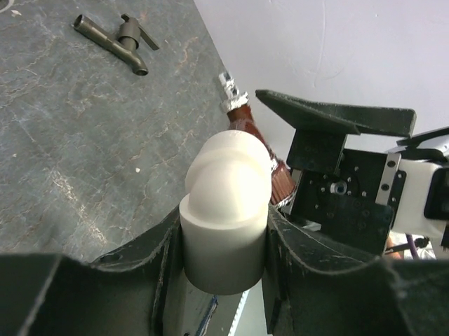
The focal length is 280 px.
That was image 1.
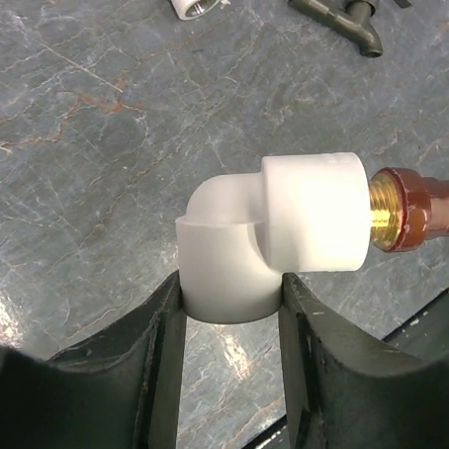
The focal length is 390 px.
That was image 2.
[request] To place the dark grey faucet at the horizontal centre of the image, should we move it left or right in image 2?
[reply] left
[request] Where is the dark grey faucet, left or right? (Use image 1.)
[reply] left
